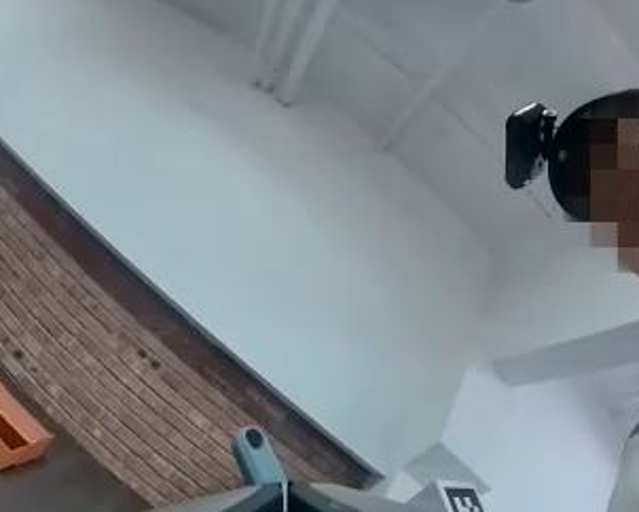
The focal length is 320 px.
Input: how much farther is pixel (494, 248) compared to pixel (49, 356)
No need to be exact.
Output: Around 1.2 m
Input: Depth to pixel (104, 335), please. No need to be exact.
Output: Around 1.1 m
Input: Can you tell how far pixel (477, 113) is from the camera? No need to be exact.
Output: Around 1.7 m
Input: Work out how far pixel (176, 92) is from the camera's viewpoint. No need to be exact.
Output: Around 1.7 m
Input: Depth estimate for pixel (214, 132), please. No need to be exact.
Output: Around 1.6 m
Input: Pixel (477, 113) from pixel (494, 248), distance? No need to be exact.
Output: Around 0.9 m
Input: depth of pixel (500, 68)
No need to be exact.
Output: Around 1.5 m
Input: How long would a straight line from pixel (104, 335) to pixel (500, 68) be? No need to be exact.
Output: Around 2.3 m
